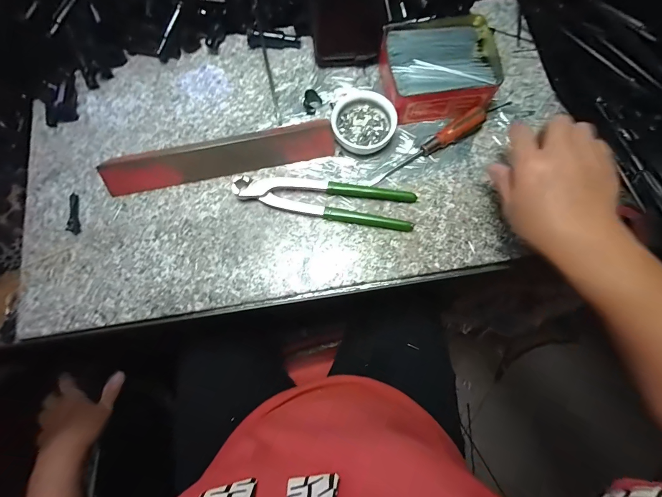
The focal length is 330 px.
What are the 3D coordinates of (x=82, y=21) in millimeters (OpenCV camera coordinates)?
(-297, -271, 391)

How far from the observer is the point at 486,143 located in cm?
39.1

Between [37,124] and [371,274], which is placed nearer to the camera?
[371,274]

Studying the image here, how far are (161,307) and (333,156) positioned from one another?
254mm

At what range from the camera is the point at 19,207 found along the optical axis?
1.295 feet

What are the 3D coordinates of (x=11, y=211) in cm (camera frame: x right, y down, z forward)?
(-39.3, -4.5, 40.1)

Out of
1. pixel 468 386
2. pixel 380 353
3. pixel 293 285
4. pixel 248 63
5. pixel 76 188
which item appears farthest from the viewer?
pixel 468 386

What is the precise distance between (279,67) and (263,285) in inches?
11.21

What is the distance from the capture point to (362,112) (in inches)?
15.46

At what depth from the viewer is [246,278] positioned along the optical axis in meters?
0.35

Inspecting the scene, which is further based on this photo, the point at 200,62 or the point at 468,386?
the point at 468,386

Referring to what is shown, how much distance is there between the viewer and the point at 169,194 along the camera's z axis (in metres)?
0.38

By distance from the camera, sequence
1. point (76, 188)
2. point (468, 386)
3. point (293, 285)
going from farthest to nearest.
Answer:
point (468, 386) → point (76, 188) → point (293, 285)

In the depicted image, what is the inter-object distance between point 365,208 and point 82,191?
33.3cm

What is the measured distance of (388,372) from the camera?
0.50 meters

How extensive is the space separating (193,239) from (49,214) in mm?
175

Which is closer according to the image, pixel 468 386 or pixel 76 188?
pixel 76 188

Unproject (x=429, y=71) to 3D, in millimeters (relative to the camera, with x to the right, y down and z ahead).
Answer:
(115, -206, 380)

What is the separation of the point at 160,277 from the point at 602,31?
0.58 metres

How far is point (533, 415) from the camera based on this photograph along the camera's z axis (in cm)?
108.8

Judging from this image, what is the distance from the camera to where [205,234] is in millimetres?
367

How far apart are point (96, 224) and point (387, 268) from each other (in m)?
0.33

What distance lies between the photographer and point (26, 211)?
0.38m
